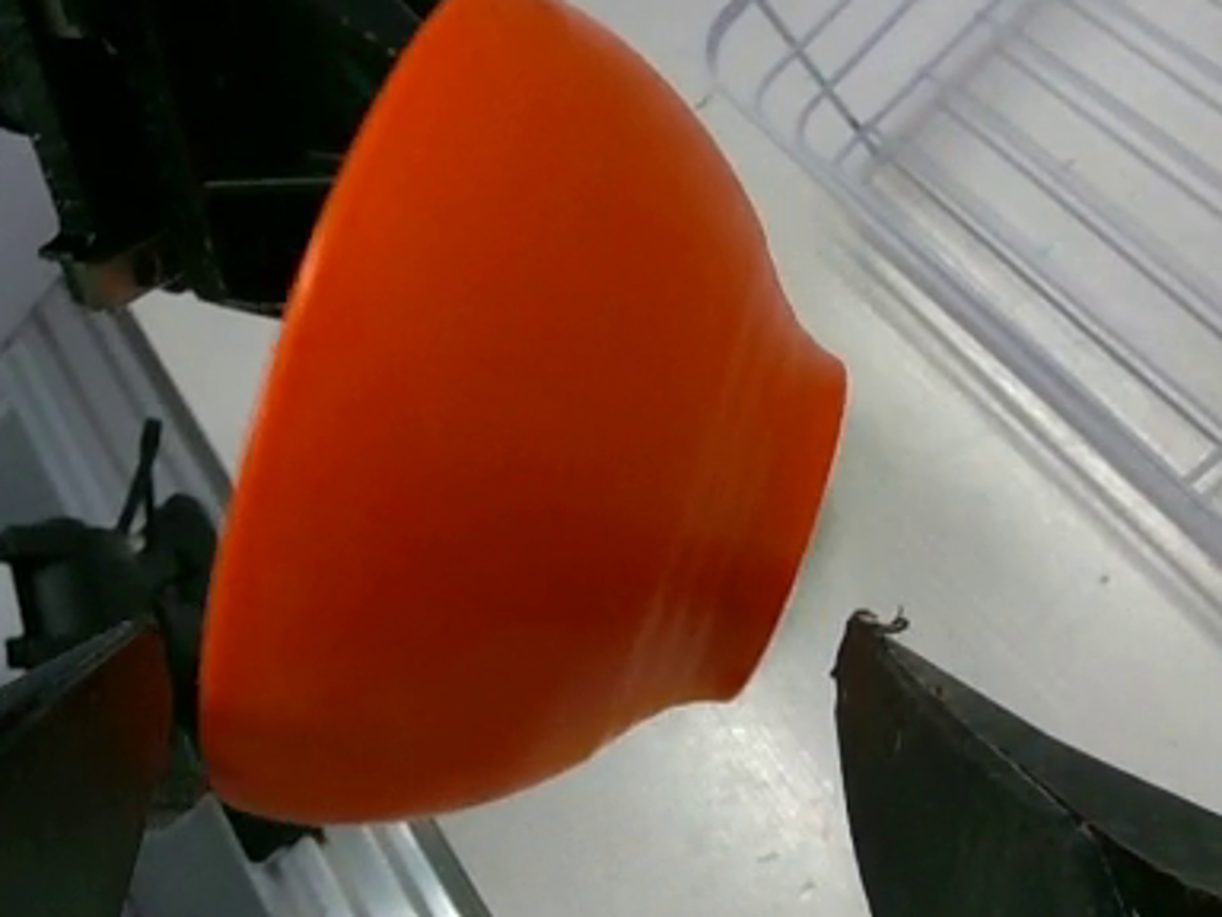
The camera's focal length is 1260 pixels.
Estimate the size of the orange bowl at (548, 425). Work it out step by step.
Real span ≈ 8.7 cm
Opposite edges: (434, 809), (653, 70)
Span in the image = √((653 - 434)² + (809 - 70)²) = 771 px
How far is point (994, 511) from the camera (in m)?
0.476
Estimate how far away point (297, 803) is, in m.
0.137
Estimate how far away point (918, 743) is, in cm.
11.6
